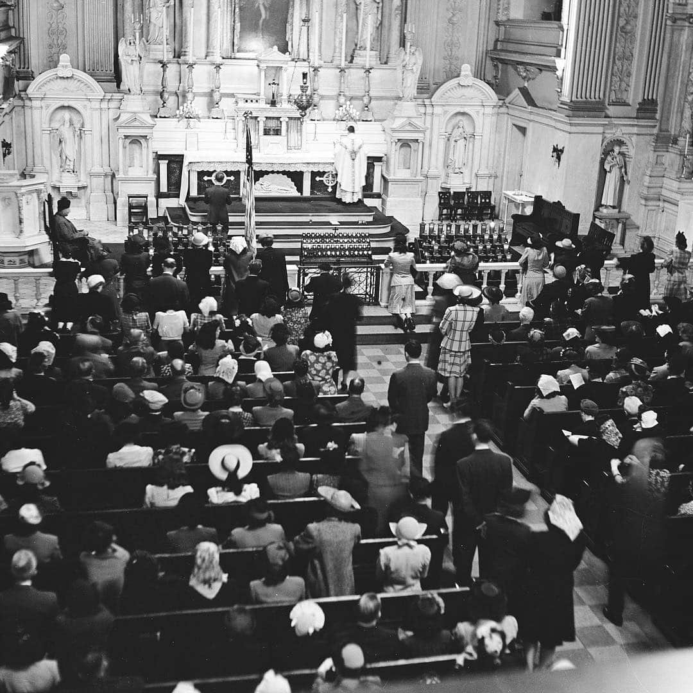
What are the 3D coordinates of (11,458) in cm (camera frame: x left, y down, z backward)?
(213, 71, -627)

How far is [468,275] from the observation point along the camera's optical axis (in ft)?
33.8

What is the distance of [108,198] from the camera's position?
1834cm

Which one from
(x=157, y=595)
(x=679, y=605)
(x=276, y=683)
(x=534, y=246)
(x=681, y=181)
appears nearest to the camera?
(x=276, y=683)

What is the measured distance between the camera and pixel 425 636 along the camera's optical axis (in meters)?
4.68

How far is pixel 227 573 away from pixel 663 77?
1493cm

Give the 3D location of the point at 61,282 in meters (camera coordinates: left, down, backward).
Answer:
(2.83, -0.63, -9.75)

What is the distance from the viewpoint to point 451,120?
783 inches

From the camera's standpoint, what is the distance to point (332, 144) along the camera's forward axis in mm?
18734

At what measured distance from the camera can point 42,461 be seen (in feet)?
20.4

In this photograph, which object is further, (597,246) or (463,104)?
(463,104)

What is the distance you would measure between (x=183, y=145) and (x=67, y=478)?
41.2 feet

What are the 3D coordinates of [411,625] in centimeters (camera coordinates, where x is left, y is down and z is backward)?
(-31, 134, -470)

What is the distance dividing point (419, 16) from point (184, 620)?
54.8 ft

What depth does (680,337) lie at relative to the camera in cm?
935

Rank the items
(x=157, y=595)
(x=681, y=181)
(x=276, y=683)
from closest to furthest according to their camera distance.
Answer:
(x=276, y=683), (x=157, y=595), (x=681, y=181)

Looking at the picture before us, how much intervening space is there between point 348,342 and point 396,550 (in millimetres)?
4429

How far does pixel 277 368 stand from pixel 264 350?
0.80 meters

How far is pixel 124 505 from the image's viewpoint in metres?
6.40

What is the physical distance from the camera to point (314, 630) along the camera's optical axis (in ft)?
16.0

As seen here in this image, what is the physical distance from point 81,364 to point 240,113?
38.6 feet

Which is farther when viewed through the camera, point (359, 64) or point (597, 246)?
point (359, 64)

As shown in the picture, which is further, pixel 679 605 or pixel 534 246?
pixel 534 246
